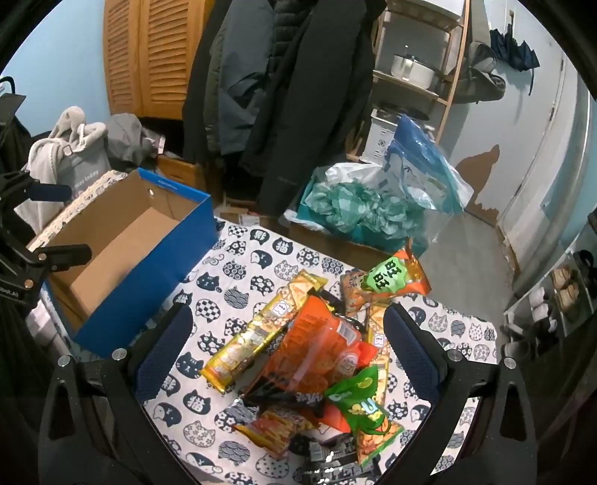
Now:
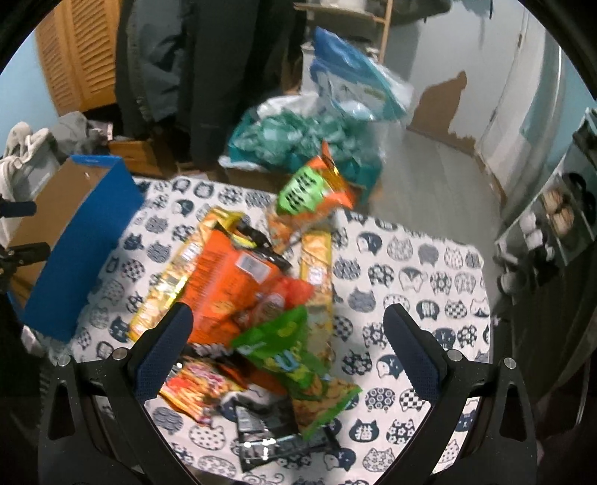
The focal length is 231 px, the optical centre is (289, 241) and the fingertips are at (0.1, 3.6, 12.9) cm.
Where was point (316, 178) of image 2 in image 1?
[402, 268]
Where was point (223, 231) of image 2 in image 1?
[319, 298]
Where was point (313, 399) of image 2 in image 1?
[380, 434]
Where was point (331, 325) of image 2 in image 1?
[385, 380]
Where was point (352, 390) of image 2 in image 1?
[400, 428]
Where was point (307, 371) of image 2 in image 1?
[381, 413]
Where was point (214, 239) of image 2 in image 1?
[312, 303]
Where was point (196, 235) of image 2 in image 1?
[285, 293]
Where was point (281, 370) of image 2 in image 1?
[365, 413]
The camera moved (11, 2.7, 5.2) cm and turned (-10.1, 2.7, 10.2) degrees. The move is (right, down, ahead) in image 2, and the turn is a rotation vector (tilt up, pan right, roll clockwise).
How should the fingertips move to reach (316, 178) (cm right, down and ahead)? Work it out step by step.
Match in image 1: (402, 268)
Lens distortion: too large to triangulate
Depth ~ 24.2 cm
Right of the camera ~ 3.0 cm
Down from the camera ~ -6.8 cm
From the fingertips = (right, down, depth) - fingertips = (3.0, -6.8, 24.2) - (0.1, 3.6, 12.9) = (2.9, -10.4, 11.3) cm
Between the fingers? no
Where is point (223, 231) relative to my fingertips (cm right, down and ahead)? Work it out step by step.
Match in image 1: (319, 298)
Lens distortion: small
Corrected for the turn = (319, 298) rotated by (10.1, -2.7, -10.2) degrees = (313, 251)
Disparity in x = 313 - 223 = 90 px
Pixels from centre = 313 - 289 = 24 px
Depth = (focal length * move right - pixels from centre * move ahead) / disparity = (231 * 11 - 24 * 5.2) / 90 = (2541 - 124.8) / 90 = 2416.2 / 90 = 26.8 cm
Right of the camera = (x - centre x) * depth / focal length = (223 - 289) * 26.8 / 231 = -7.7 cm
Down from the camera = (y - centre y) * depth / focal length = (231 - 241) * 26.8 / 231 = -1.2 cm
From the fingertips = (right, down, depth) - fingertips = (-7.7, -1.2, 26.8) - (0.1, 3.6, 12.9) = (-7.8, -4.8, 13.9) cm
Between the fingers? no
